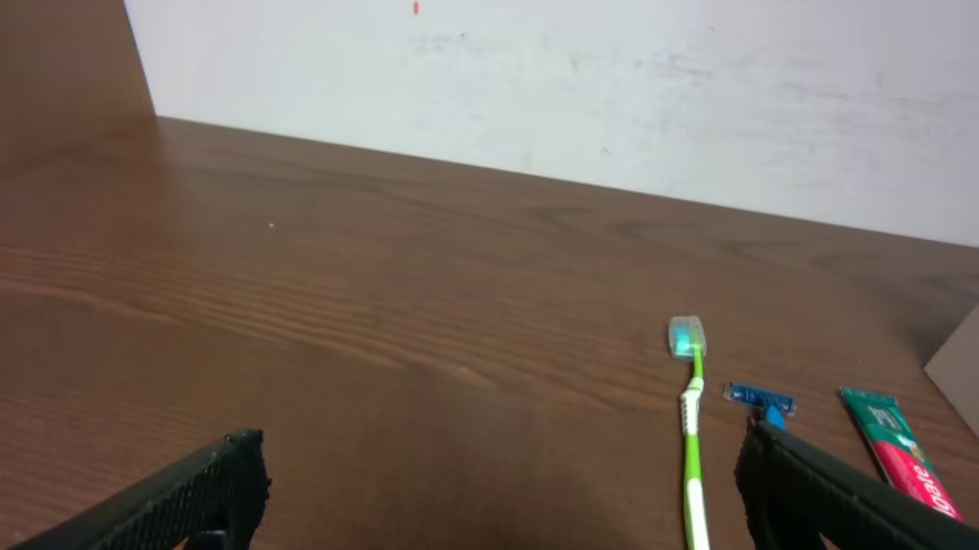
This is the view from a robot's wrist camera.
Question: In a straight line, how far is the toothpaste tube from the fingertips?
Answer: 11.8 inches

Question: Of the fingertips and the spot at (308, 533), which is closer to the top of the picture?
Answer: The fingertips

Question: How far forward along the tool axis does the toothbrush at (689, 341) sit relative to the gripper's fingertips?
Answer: 9.0 inches

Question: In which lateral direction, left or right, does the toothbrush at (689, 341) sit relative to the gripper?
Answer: Right

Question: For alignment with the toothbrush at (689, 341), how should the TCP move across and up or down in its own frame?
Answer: Right by 5.5 inches / down by 5.0 inches

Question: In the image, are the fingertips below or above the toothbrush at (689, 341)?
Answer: Below

